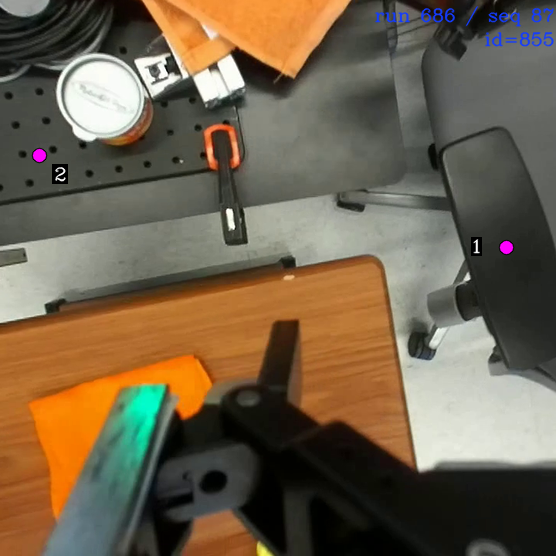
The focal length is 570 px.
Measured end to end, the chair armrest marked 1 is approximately 9.4 in.
